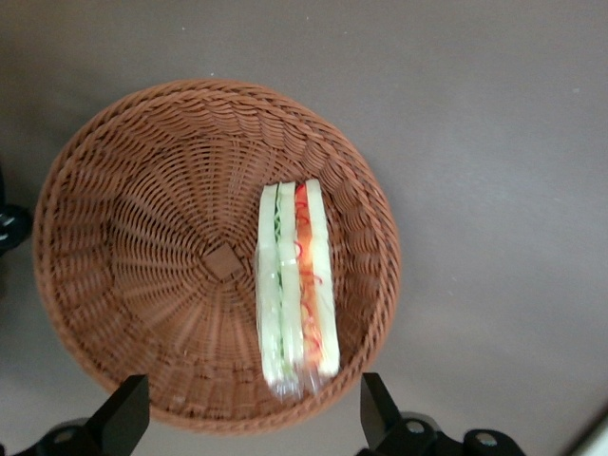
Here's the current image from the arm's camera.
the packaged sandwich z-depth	9.1 inches
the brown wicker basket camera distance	12.7 inches
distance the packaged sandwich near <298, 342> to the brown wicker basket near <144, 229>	7.1 inches
